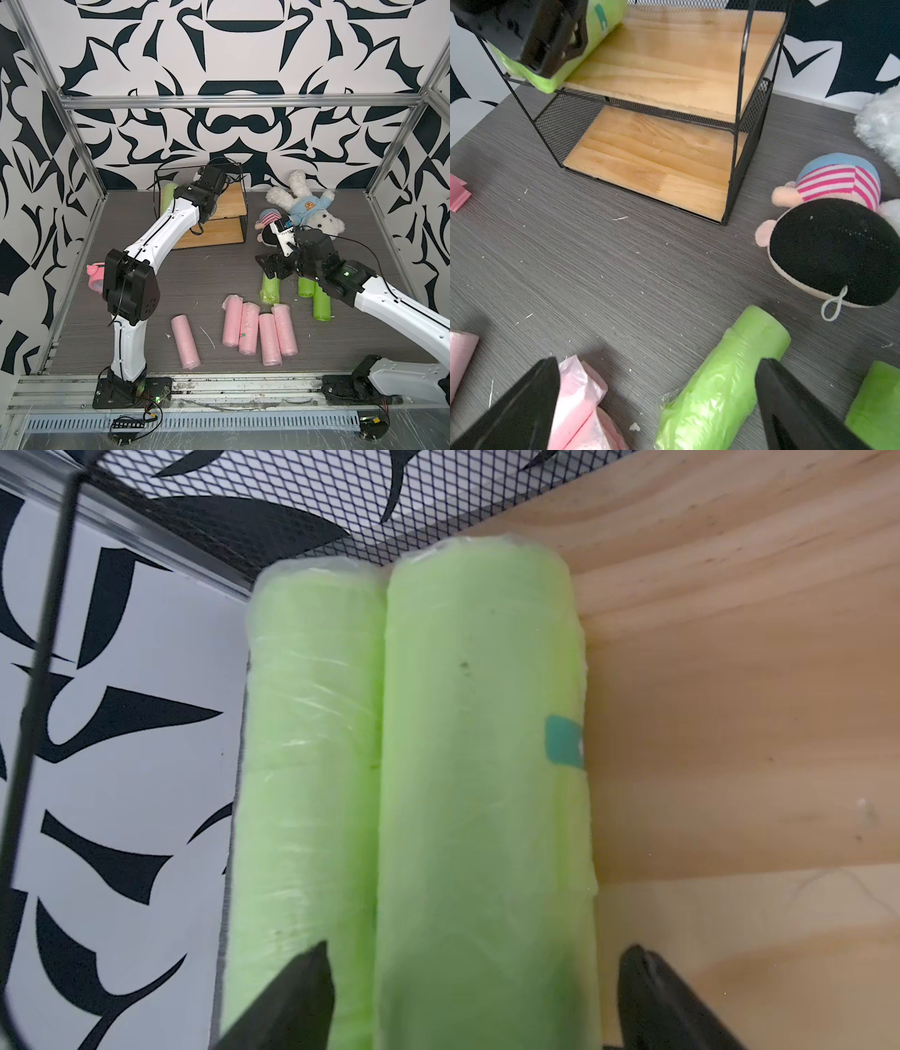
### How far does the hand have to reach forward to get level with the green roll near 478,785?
1.4 cm

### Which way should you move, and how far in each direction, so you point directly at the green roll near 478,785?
Right: 0.2 cm, up: 3.5 cm

